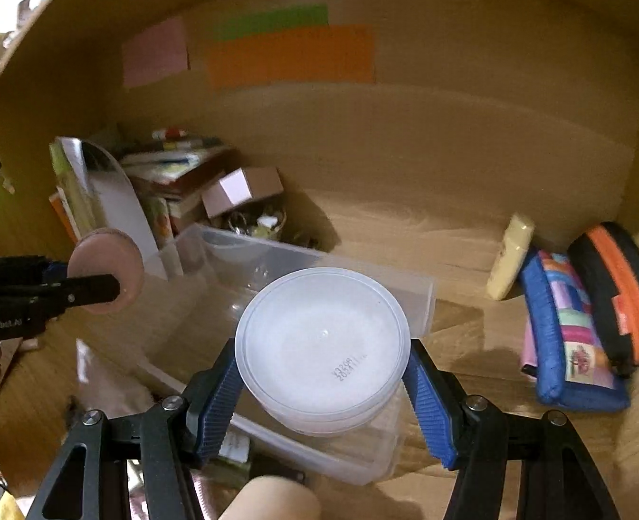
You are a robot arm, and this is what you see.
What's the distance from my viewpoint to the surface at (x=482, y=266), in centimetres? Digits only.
33.0
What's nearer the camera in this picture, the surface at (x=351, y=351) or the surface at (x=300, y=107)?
surface at (x=351, y=351)
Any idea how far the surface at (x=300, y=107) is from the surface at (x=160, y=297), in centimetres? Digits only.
25.4
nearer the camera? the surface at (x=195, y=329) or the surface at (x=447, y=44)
surface at (x=447, y=44)
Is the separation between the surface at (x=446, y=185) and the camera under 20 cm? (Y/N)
N
